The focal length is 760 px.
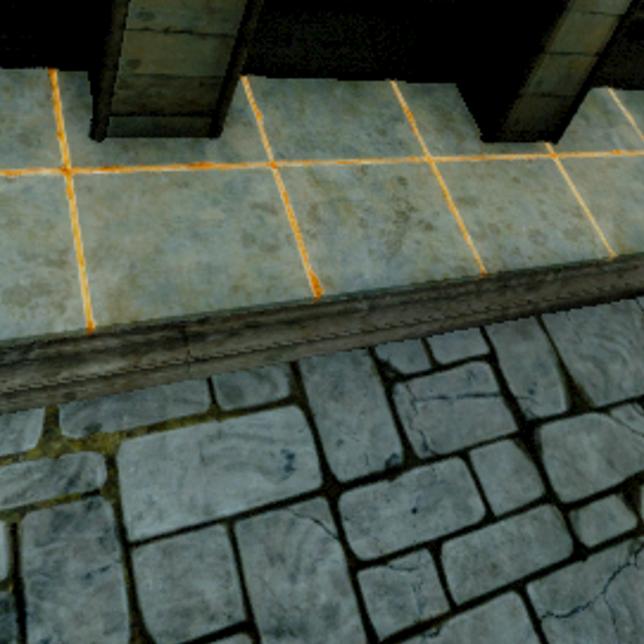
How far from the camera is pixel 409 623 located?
3850 millimetres

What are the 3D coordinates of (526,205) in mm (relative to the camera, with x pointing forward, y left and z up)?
(5099, -1423, 810)

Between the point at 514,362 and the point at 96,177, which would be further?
the point at 514,362

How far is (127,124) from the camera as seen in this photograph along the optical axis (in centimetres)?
430

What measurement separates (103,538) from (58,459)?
1.30 feet

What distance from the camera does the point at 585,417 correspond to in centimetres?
471

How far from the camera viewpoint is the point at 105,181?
13.8ft

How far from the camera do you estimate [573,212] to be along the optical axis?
17.1 ft

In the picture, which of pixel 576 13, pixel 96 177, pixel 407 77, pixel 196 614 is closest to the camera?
pixel 196 614

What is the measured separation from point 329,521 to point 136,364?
3.93 feet

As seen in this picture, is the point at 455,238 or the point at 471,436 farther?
the point at 455,238

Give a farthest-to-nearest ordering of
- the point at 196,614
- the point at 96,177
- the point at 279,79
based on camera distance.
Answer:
the point at 279,79
the point at 96,177
the point at 196,614

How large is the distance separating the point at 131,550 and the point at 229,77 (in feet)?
7.62

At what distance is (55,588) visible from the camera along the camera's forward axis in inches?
140

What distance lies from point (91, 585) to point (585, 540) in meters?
2.46

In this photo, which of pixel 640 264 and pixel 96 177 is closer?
pixel 96 177

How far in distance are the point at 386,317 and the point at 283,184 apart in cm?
99

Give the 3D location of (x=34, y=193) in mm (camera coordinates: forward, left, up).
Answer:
(4059, 1411, 684)

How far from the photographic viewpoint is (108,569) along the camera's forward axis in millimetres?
3633

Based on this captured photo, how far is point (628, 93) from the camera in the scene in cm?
628

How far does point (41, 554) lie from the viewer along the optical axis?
361 cm

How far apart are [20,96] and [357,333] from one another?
2272 mm

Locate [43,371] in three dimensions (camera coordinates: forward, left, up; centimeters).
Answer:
(387, 123, -17)
